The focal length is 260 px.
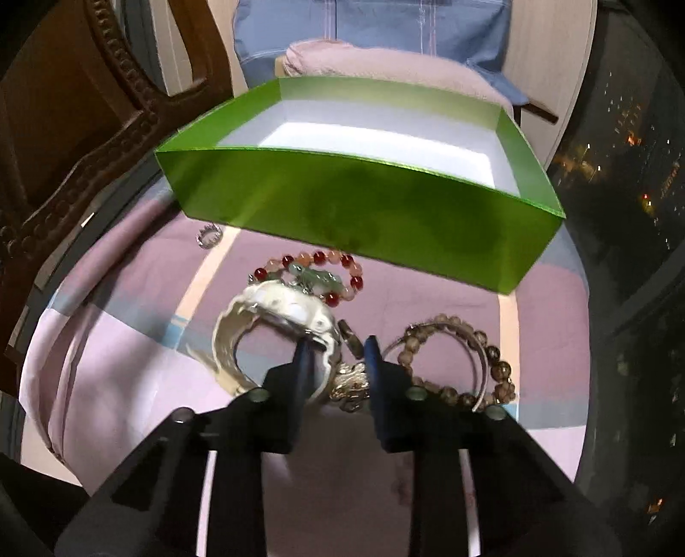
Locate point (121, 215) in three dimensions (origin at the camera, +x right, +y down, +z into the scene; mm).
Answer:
(-201, -58, 177)

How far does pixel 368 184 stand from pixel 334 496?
0.157m

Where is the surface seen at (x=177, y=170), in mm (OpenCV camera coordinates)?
(-121, -81, 160)

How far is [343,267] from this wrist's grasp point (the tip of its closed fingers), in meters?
0.062

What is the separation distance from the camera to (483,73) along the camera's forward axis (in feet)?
1.798

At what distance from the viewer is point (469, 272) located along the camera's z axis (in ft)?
0.498

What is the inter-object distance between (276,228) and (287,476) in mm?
156

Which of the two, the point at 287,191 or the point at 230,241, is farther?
the point at 230,241

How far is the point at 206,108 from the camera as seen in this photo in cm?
21.9

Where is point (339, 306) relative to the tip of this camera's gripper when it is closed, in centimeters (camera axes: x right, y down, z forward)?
(-0.1, -2.0, 2.7)

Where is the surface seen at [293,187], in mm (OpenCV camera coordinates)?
(-26, -52, 144)

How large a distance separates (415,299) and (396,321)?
19mm

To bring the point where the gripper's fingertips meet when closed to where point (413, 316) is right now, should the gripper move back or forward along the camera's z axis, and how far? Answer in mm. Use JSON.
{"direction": "forward", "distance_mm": 22}

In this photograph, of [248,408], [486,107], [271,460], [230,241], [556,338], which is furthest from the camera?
[486,107]

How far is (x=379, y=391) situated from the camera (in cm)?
8.6

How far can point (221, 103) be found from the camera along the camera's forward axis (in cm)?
23.5

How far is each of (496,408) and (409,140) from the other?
0.284 m

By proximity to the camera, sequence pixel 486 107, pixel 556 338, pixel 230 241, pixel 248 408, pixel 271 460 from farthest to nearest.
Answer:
pixel 486 107
pixel 230 241
pixel 556 338
pixel 271 460
pixel 248 408

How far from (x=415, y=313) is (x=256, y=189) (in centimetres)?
12.5

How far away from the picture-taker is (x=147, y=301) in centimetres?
15.8

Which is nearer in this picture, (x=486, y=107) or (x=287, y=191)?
(x=287, y=191)

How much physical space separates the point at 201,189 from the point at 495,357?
0.228 m

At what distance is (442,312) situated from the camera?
15.2cm

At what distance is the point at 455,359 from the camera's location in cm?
13.4

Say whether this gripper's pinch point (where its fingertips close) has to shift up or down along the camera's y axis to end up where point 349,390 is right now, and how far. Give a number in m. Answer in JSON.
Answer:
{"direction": "down", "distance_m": 0.018}

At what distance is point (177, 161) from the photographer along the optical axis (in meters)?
0.152

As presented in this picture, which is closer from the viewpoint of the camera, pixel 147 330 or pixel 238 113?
pixel 147 330
